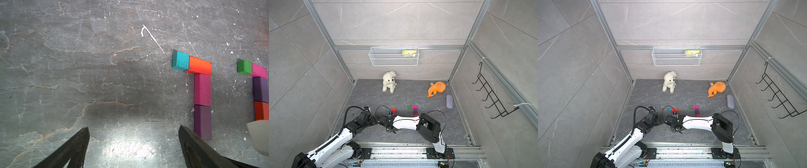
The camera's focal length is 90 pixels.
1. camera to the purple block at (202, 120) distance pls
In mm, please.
184
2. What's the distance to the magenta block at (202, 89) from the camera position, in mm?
193
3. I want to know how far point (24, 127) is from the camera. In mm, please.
127
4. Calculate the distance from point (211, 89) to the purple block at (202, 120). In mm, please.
80
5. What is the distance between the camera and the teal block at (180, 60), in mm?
189
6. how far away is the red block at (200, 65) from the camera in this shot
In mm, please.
199
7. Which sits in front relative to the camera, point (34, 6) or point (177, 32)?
point (34, 6)
